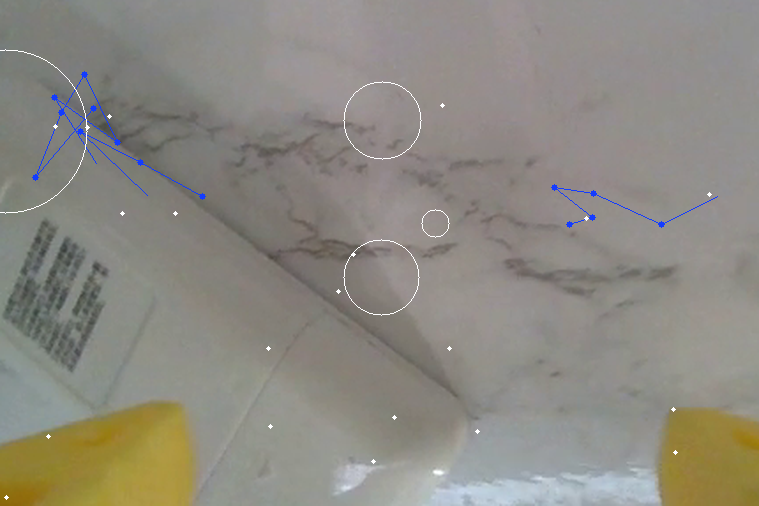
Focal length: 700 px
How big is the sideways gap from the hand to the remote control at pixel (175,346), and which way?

Maybe 1.9 inches to the left.

